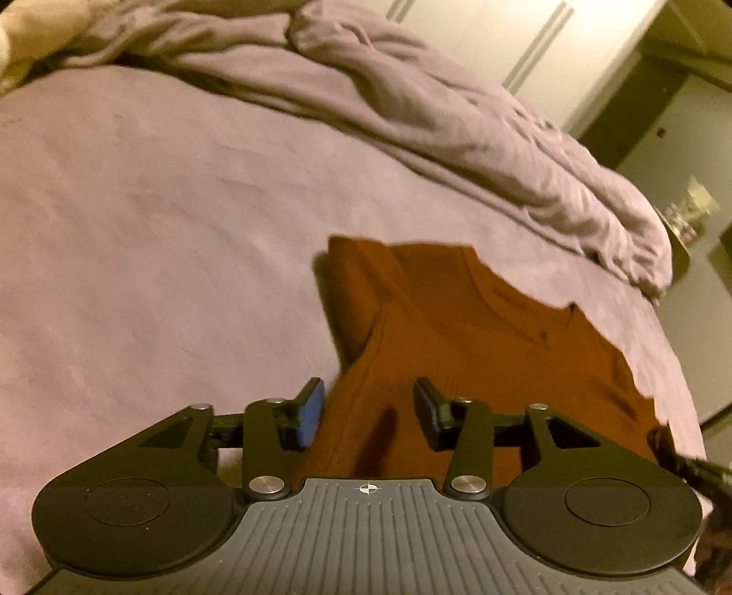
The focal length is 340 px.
In this image, the depth of the folded shoulder located at <357, 284> is roughly 23cm.
Out of point <192, 445> and point <204, 140>, closest to the camera is point <192, 445>.
The distance from the folded shoulder located at <357, 284> to point <204, 140> is 23cm.
In this image, the depth of point <521, 128> is roughly 60cm.
How much farther point <651, 199> is than point <532, 311> from the camera: 157cm.
Along the camera's viewing axis, point <515, 120> is 61cm out.
